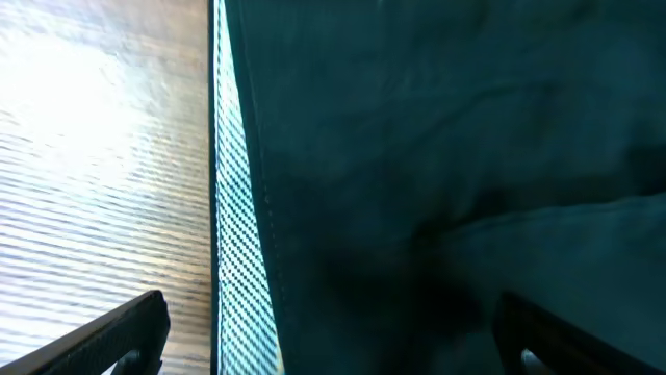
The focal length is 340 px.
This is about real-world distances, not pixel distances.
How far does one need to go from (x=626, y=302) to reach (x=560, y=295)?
3.0cm

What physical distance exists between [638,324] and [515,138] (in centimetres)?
9.4

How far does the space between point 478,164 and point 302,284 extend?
8.7 cm

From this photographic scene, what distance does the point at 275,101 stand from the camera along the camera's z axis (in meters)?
0.127

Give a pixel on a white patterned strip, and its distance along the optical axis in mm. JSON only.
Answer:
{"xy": [237, 240], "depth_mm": 122}

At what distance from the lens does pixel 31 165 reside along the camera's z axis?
11.0 cm

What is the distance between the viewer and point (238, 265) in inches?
4.79

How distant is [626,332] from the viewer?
14.0cm

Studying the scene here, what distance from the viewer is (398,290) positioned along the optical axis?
0.131 metres

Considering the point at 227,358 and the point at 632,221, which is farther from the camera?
the point at 632,221

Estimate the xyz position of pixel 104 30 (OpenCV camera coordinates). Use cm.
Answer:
(-7.9, -5.4, 11.5)

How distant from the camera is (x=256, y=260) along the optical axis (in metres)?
0.123

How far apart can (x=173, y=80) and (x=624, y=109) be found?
192mm

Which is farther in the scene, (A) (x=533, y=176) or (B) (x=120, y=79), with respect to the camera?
(A) (x=533, y=176)

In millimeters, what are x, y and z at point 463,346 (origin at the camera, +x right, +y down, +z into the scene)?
(51, 62, 131)

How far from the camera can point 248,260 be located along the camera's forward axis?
0.122 metres

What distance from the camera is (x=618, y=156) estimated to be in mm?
149

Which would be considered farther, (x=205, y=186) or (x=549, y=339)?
(x=205, y=186)
